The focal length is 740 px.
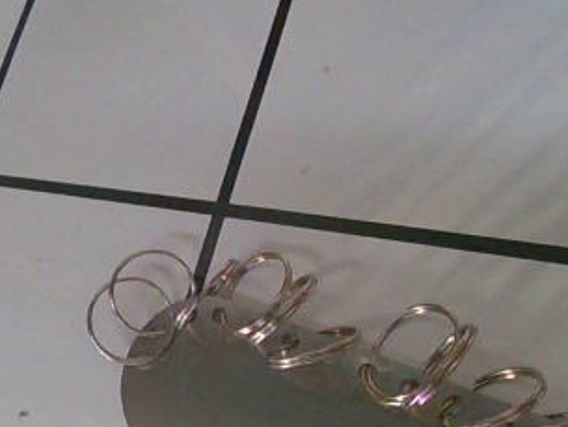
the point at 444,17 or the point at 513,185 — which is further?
the point at 444,17

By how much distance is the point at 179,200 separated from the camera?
8.19 inches

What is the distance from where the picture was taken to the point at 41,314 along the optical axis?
0.682 feet

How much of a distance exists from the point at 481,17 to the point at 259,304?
9.1cm

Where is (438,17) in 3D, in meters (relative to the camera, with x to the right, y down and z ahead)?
(0.039, -0.049, 0.205)

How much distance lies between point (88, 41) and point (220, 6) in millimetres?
47

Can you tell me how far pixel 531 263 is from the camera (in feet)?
0.561

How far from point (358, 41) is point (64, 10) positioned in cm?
10.8

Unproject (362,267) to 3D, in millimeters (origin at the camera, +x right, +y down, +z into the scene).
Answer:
(18, 13, 183)

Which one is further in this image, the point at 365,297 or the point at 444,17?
the point at 444,17

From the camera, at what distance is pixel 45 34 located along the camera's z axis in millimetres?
254

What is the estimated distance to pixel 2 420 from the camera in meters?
0.197

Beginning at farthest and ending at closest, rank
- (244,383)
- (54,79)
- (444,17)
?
(54,79) → (444,17) → (244,383)

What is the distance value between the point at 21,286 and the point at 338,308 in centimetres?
9.8

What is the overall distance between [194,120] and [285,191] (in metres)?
0.039

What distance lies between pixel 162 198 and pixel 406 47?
0.250 feet

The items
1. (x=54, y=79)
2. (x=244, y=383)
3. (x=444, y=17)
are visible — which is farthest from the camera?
(x=54, y=79)

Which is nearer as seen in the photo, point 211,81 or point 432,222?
point 432,222

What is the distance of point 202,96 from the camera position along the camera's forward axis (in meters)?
0.221

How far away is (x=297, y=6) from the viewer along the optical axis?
0.727 feet

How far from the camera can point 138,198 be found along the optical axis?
0.699 ft

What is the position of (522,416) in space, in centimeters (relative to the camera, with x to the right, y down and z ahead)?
(4.9, 4.3, 15.7)

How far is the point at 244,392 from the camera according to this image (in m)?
0.178
